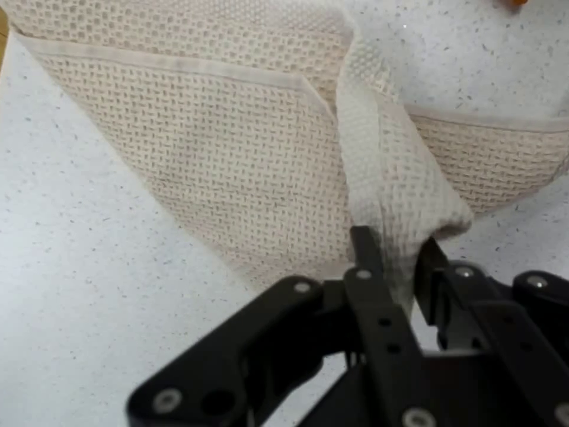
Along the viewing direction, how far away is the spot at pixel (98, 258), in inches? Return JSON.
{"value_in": 12.8}

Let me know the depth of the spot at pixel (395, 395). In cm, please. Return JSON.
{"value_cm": 7.4}

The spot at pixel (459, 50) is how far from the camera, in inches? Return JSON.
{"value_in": 8.4}

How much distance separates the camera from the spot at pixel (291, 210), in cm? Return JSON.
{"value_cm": 25.3}

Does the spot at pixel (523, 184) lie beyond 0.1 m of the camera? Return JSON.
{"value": true}

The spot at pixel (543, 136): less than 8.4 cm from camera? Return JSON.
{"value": false}

